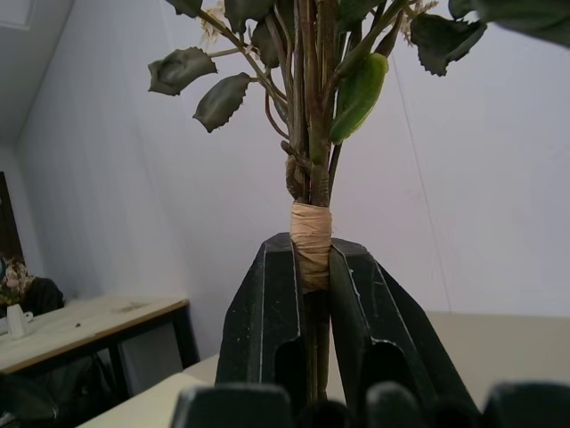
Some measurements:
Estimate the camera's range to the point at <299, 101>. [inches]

3.7 in.

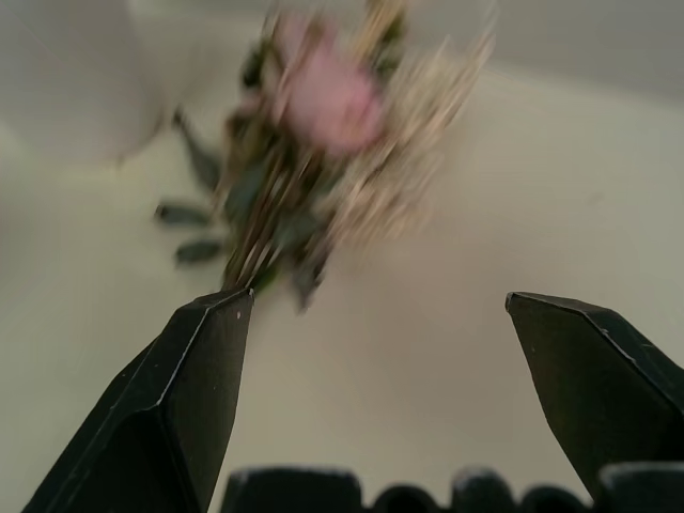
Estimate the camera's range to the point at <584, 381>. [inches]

2.9 in.

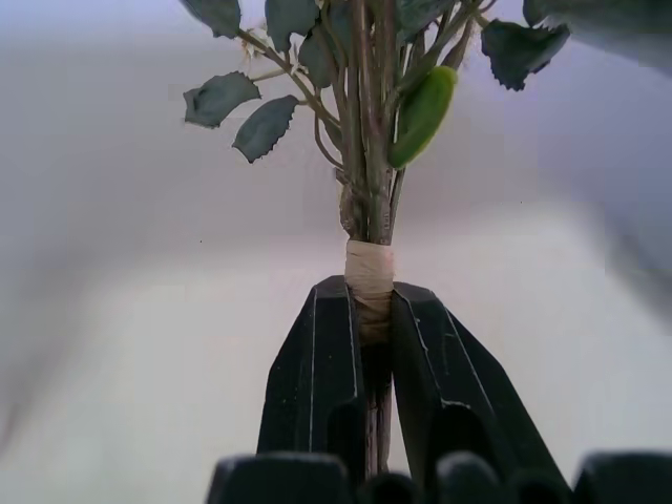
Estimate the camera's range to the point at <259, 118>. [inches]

4.4 in.

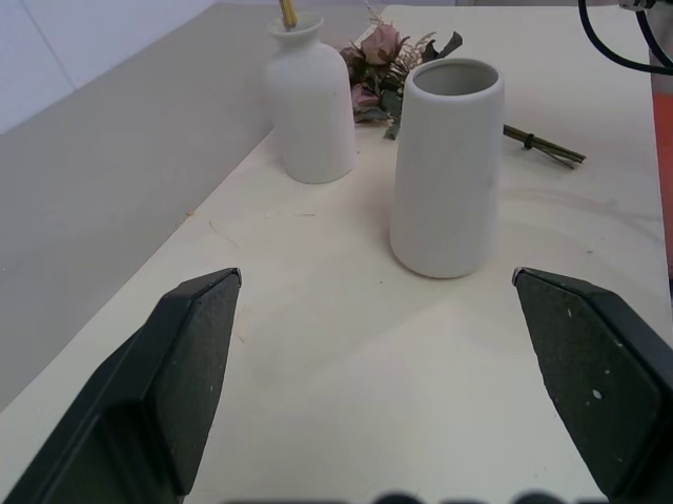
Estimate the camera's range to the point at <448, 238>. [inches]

11.1 in.

